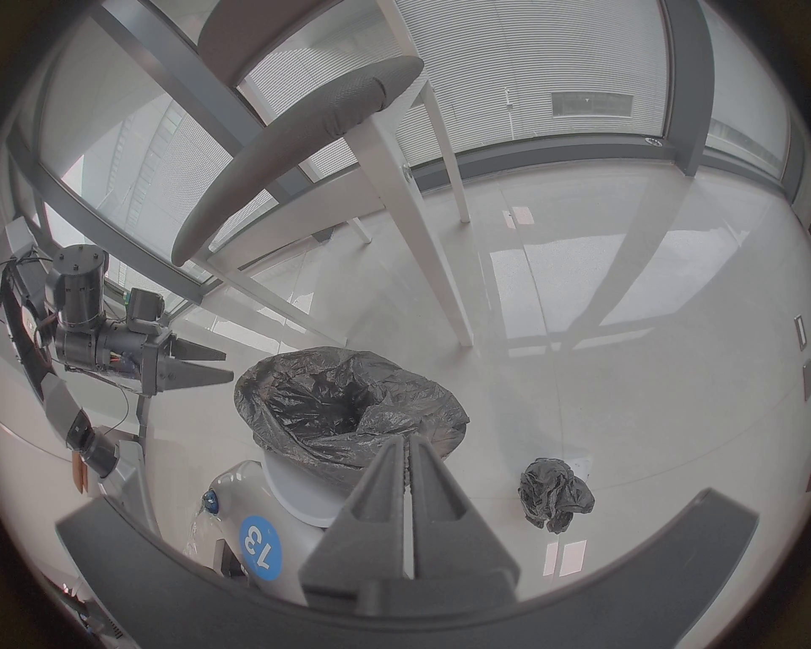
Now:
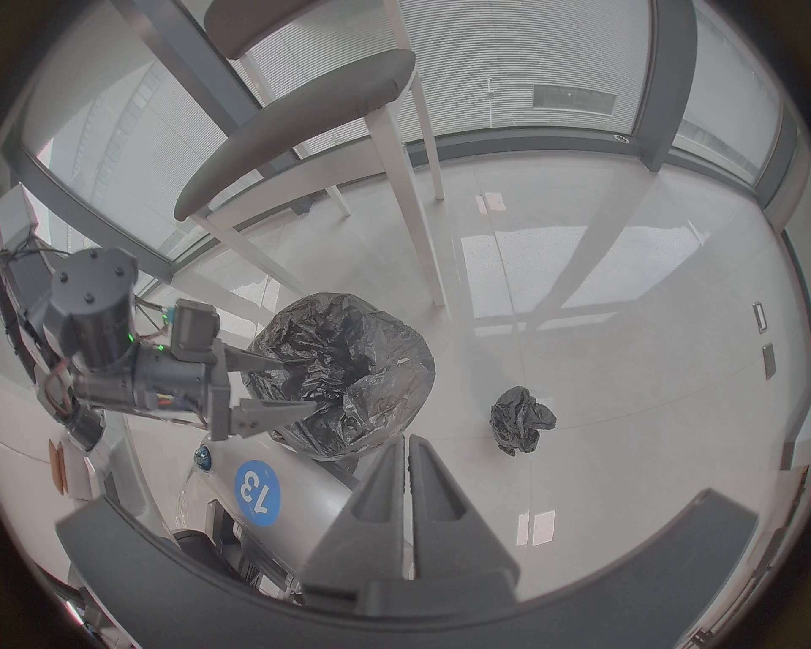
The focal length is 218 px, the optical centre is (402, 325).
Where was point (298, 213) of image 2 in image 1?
[319, 240]
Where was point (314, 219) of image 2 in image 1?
[335, 246]
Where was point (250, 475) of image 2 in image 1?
[253, 530]
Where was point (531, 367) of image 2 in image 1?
[570, 420]
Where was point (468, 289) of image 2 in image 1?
[499, 326]
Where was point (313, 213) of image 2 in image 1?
[334, 240]
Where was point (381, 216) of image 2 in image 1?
[403, 242]
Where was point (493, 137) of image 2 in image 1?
[519, 149]
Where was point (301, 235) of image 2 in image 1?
[322, 263]
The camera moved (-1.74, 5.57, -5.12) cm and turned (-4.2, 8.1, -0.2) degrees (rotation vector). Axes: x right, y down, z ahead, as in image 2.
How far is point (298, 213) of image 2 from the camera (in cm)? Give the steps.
In image 1: (319, 240)
Lens distortion: too large to triangulate
Depth ≈ 79.7 cm
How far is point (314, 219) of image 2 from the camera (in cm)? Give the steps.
In image 1: (335, 246)
Lens distortion: too large to triangulate
Depth ≈ 76.3 cm
